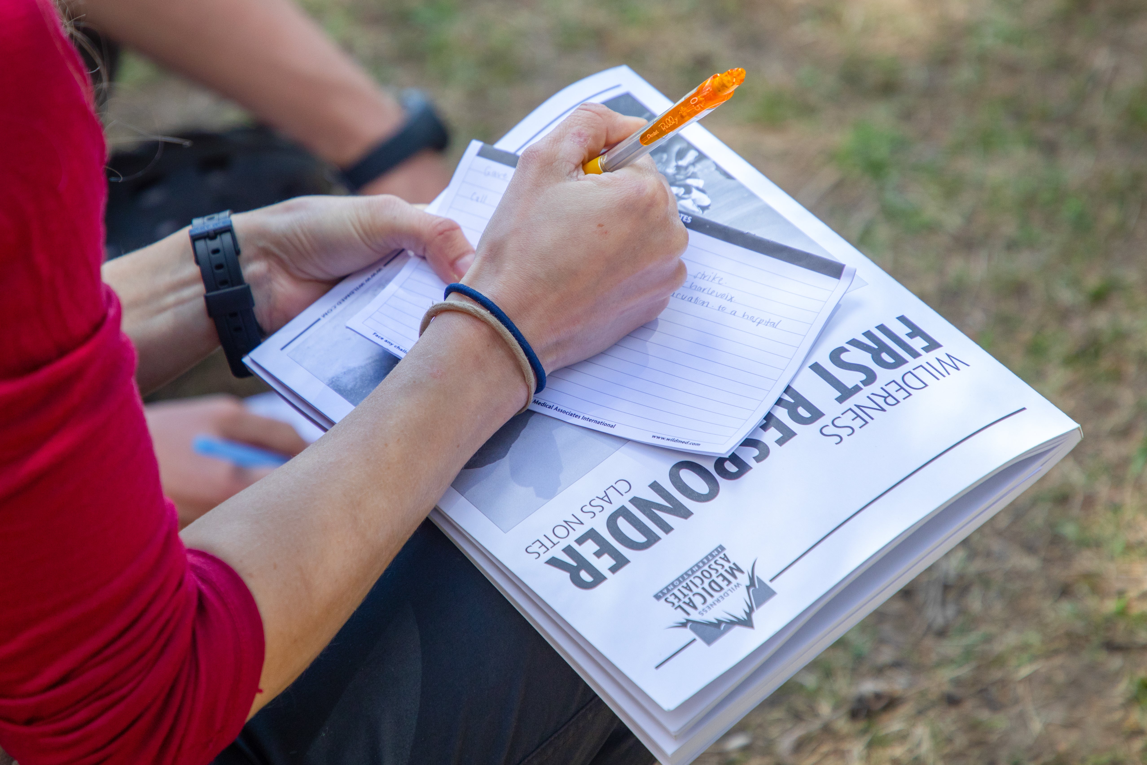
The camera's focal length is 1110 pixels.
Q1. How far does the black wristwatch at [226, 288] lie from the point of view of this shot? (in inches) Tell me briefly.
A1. Measured from the camera, the black wristwatch at [226, 288] is 18.7 inches away.

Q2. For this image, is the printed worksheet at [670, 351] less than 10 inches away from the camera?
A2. Nope

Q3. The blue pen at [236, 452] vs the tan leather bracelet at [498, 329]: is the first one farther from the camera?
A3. Yep

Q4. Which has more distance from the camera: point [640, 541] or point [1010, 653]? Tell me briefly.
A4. Comparing how far point [1010, 653] and point [640, 541] are from the camera, the farther is point [1010, 653].

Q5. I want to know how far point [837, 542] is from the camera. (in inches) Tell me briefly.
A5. Point [837, 542] has a depth from the camera of 15.3 inches.

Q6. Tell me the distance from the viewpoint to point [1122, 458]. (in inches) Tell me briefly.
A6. Point [1122, 458] sits 26.6 inches from the camera.

